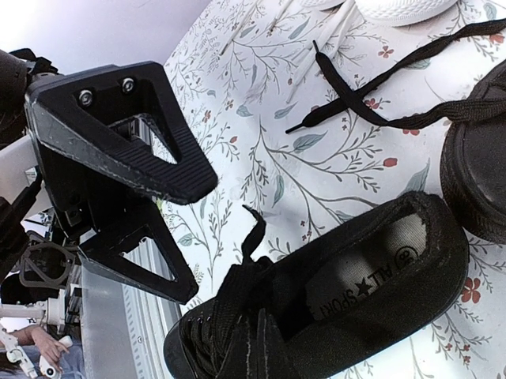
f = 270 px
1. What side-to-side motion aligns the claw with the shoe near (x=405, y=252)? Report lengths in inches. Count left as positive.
-2.9
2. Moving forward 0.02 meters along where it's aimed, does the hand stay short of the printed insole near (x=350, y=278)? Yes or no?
yes
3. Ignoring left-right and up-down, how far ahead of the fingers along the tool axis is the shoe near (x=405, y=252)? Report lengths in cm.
2.9
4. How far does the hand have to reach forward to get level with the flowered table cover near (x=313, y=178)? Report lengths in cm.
11.6
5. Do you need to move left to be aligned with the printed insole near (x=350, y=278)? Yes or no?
no
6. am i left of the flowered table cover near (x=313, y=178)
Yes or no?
yes
